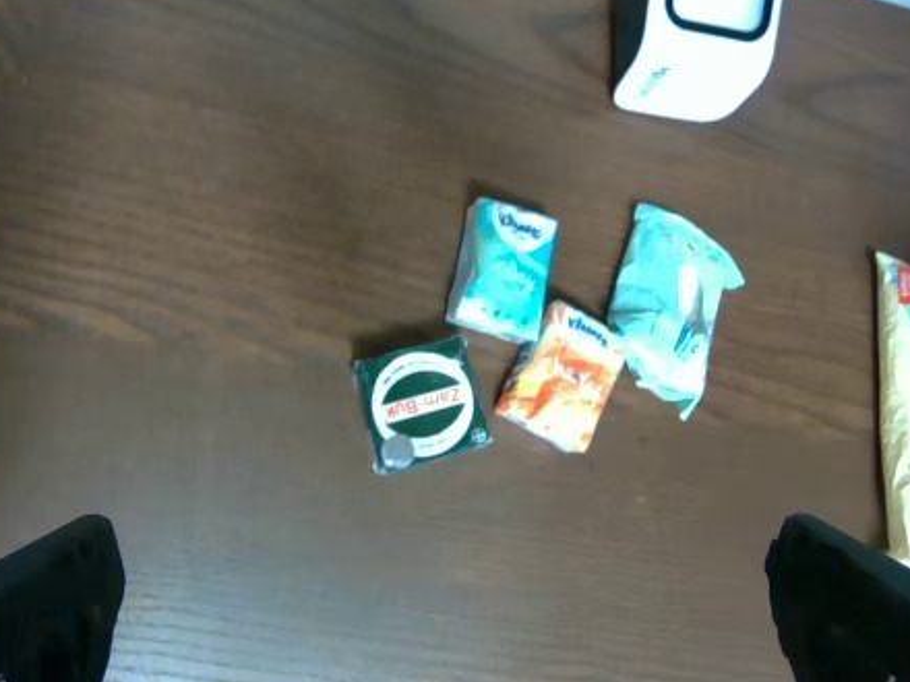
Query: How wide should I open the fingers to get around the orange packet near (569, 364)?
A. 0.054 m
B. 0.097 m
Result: A
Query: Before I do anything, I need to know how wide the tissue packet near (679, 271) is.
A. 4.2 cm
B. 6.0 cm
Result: B
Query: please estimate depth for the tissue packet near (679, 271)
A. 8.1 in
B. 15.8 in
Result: B
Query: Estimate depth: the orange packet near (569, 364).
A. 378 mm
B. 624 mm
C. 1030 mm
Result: A
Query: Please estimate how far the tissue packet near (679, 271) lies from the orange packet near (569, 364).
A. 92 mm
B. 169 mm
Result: A
